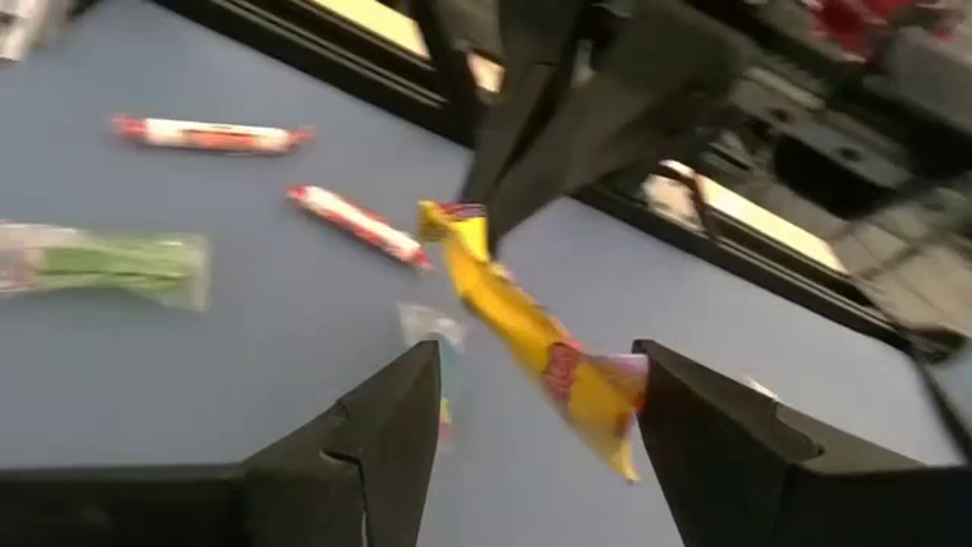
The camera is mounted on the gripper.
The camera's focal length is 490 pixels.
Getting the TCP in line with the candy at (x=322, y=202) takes 9.7 cm to the left and 0.2 cm up.
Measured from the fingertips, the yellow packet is 1.5 cm away.
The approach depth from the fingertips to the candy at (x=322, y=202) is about 15.4 cm.
